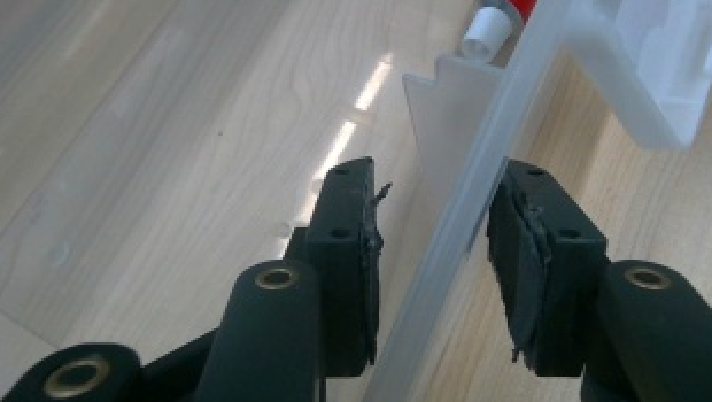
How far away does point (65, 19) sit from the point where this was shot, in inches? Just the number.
9.9
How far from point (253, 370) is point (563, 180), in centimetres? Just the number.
14.4
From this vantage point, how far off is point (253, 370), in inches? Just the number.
2.3
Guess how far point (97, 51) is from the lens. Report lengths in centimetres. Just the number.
24.0
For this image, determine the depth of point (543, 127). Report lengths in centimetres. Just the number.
18.1
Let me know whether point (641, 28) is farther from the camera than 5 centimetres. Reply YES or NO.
YES
